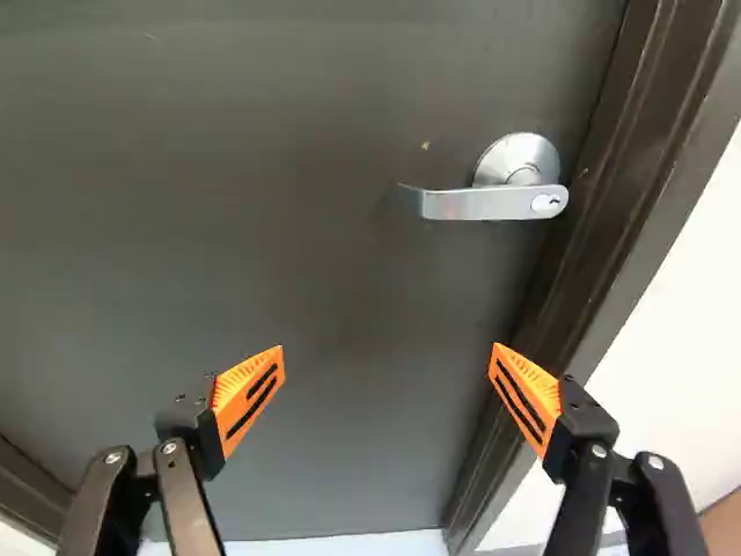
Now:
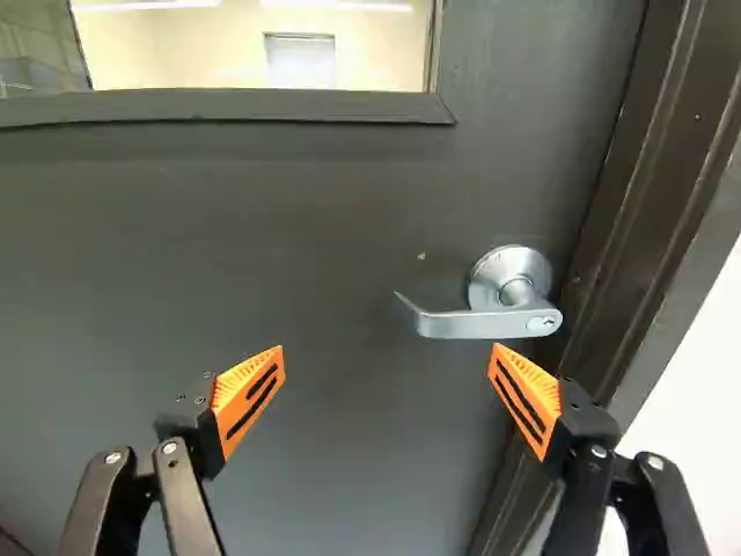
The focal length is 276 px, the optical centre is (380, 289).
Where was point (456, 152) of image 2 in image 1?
[466, 15]
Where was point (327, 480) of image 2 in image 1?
[331, 392]
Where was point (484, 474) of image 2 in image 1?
[480, 390]
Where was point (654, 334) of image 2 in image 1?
[659, 211]
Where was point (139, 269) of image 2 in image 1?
[136, 156]
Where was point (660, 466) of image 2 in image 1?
on the gripper
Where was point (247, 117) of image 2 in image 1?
out of view
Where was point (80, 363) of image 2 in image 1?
[84, 265]
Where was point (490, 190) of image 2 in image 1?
[500, 64]
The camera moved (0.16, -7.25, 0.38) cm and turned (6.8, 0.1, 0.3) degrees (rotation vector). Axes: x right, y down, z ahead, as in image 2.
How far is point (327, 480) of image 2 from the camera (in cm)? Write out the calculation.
Match in image 1: (331, 392)
Lens distortion: small
With the camera's turn undone = (331, 392) rotated by (-6.8, -0.1, -0.3) degrees = (328, 432)
Parallax in y = 432 − 480 = -48 px
Pixels from centre = 432 − 289 = 143 px
Depth = (focal length × move down − pixels from centre × move ahead) / parallax = (276 × (-7.25) − 143 × 0.38) / (-48) = (-2001 − 54.34) / (-48) = -2055.34 / (-48) = 42.8 cm
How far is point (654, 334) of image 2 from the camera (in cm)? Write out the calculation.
Match in image 1: (659, 211)
Lens distortion: too large to triangulate
Depth ≈ 21.5 cm
